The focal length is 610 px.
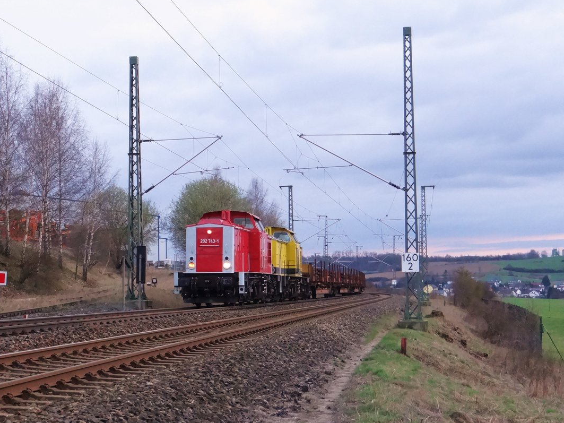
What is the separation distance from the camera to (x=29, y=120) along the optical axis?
123ft

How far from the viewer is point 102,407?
6.80 m

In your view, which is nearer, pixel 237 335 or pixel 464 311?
pixel 237 335

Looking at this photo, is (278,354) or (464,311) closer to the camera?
(278,354)

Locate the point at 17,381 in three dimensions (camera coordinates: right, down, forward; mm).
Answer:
(-3131, 2013, 7113)

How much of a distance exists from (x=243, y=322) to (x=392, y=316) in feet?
37.2

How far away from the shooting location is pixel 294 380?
10.6m

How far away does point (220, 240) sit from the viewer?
25169mm

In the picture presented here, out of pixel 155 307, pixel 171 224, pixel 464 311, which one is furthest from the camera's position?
pixel 171 224

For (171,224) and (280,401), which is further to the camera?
(171,224)

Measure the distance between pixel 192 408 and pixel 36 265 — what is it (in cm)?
3088

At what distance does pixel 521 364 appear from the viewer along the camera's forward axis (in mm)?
22009

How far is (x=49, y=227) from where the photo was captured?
40.1 meters

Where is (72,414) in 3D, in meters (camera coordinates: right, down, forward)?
(-2.22, 2.16, 6.39)

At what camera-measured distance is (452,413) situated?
8092mm

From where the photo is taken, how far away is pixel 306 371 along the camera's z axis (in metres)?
11.6

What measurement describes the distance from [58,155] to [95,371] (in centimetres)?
3182

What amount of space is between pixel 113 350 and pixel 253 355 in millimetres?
2674

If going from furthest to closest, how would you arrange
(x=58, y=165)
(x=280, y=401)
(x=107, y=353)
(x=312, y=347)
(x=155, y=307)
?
(x=58, y=165) → (x=155, y=307) → (x=312, y=347) → (x=107, y=353) → (x=280, y=401)

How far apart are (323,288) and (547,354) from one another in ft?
61.2

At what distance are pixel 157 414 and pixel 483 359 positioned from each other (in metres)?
18.4

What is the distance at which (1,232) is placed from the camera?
38.7 metres

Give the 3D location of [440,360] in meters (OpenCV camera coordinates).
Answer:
(4.09, 3.86, 15.73)
